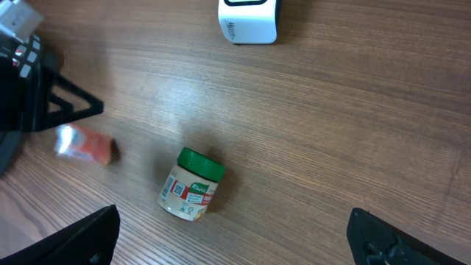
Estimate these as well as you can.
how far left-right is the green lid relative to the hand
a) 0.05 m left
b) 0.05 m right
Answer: a
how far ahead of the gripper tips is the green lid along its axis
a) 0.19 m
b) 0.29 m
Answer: a
